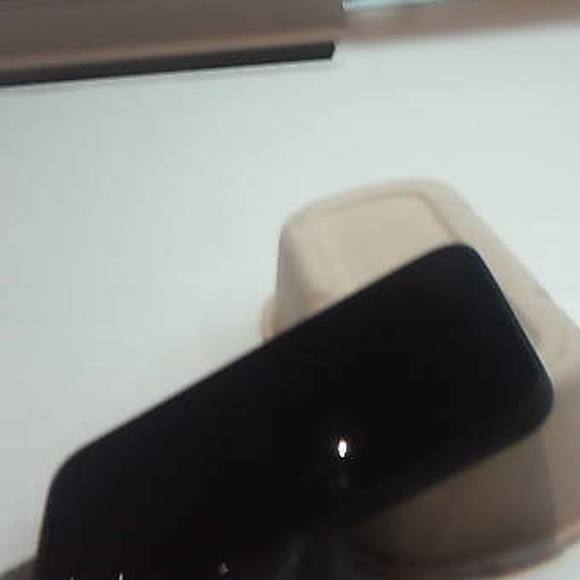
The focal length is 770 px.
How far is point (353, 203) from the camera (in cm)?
34.1
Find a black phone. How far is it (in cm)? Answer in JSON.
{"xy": [413, 377], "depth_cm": 22.1}
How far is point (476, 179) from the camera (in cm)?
45.3
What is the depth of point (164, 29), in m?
0.744
